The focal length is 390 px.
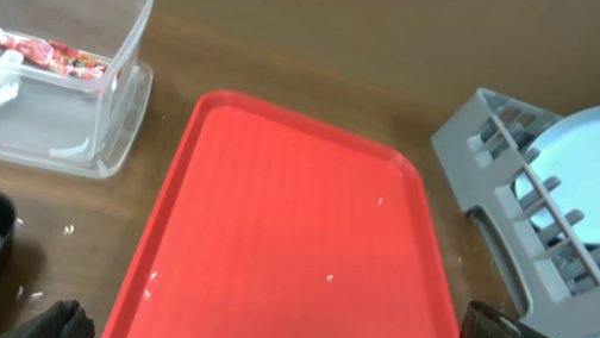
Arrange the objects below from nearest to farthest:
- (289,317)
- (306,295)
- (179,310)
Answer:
(179,310), (289,317), (306,295)

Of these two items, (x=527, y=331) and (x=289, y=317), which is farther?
(x=289, y=317)

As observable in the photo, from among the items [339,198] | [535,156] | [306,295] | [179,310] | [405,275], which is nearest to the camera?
[179,310]

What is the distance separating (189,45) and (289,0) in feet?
0.514

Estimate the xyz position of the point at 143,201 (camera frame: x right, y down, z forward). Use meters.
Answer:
(-0.144, 0.030, 0.346)

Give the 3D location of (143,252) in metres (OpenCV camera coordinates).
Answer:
(-0.125, 0.067, 0.297)

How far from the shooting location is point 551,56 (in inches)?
25.94

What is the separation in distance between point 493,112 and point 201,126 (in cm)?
38.7

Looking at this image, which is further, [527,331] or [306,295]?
[306,295]

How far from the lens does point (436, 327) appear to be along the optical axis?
378 mm

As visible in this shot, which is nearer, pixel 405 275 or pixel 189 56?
pixel 405 275

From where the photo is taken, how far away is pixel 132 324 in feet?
0.888

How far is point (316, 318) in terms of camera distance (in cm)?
33.4

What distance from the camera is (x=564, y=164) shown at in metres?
0.522

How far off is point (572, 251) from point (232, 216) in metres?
0.343

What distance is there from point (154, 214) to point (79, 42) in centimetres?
24.4

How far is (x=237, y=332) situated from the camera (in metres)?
0.298

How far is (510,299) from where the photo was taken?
0.452 m

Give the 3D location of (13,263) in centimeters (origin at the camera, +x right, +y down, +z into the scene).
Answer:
(-21.0, 6.9, 26.6)

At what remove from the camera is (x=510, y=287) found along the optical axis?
0.457m

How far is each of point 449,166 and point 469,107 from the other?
3.49 inches

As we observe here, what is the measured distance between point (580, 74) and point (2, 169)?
83.6 cm

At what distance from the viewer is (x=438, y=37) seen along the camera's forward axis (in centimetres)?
61.8
